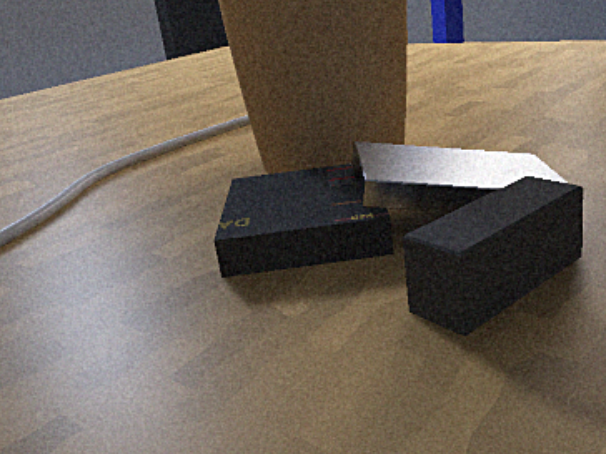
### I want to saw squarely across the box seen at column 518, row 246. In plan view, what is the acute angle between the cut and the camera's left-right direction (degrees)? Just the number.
56

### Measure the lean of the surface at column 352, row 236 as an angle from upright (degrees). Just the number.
0

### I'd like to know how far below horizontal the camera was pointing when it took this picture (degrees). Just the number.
22

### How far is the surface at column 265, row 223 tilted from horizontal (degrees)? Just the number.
0

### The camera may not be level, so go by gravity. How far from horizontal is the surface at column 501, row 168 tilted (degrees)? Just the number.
12

